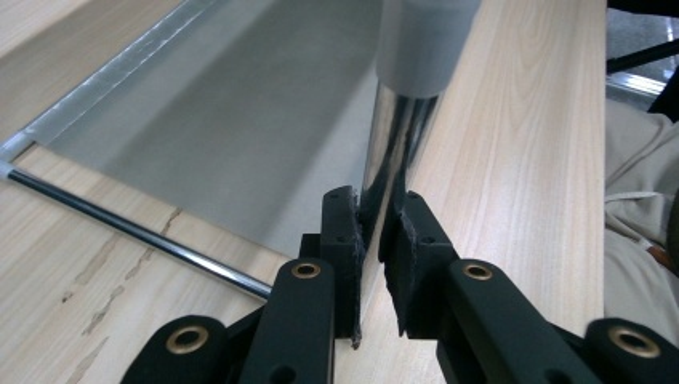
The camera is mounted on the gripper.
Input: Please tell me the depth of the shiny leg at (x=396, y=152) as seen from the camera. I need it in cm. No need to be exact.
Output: 8 cm or so.
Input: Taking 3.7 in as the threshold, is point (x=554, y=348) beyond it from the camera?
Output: No.
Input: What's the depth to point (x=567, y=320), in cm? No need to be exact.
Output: I'd say 20 cm.
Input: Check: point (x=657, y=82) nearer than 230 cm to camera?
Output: Yes.
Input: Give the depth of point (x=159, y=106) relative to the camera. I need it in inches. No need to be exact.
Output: It's about 11 in away.
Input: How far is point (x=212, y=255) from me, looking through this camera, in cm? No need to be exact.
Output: Around 21 cm.
